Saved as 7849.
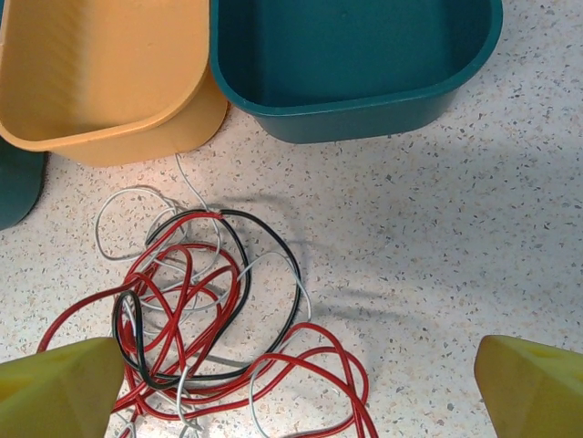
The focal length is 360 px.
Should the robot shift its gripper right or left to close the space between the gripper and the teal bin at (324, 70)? Right.
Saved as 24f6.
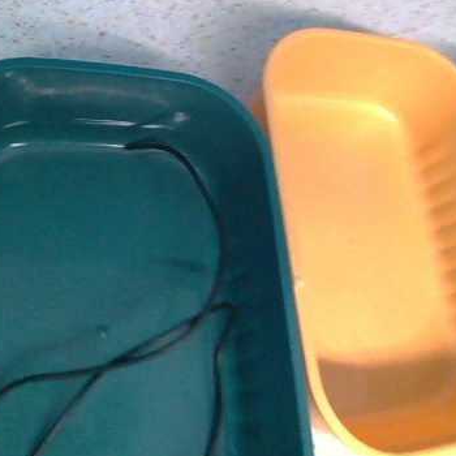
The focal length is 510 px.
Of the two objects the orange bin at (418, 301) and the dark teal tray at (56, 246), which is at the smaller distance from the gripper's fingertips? The dark teal tray.
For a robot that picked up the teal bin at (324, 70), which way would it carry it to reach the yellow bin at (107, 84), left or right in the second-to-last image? Left.
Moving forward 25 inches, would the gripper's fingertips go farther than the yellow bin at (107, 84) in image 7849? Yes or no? Yes.
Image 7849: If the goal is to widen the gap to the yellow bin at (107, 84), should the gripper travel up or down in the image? Down.
